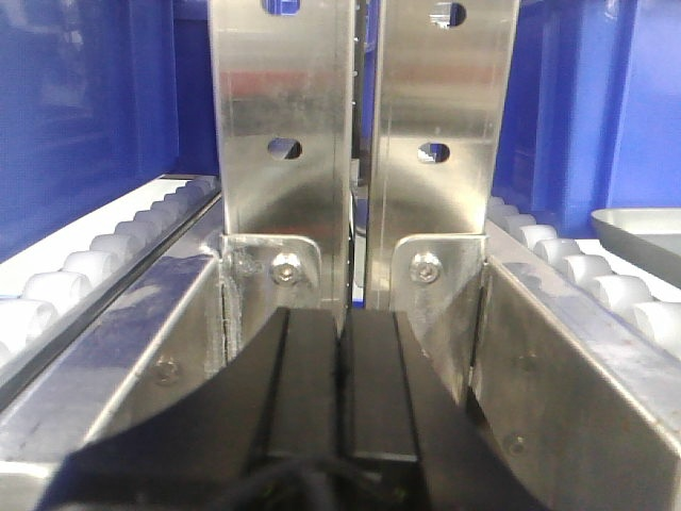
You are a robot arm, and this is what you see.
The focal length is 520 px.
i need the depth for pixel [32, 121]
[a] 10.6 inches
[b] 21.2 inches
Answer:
a
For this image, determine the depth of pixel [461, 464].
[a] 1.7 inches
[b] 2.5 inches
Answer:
b
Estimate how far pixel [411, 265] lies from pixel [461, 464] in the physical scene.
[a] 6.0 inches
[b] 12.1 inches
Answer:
a
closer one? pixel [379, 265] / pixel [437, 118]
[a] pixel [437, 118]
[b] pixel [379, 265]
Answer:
a
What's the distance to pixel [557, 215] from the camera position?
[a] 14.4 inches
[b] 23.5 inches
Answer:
a
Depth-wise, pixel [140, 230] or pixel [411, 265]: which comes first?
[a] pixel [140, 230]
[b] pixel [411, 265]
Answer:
b
